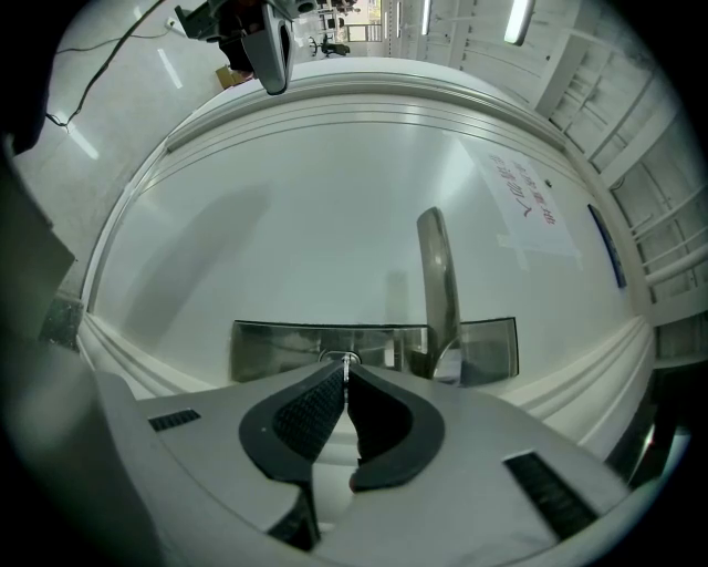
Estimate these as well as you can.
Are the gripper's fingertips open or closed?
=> The gripper is closed, with its fingertips brought together.
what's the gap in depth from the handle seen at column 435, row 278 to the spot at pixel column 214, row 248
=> 9.5 centimetres
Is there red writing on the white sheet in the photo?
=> Yes, the white sheet has red writing on it.
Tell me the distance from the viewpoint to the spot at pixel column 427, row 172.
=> 23.9 centimetres
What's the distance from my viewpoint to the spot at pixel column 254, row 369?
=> 15.1 centimetres
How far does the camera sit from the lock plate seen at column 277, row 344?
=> 15.9 centimetres
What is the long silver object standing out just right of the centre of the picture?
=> It is a metal lever door handle.
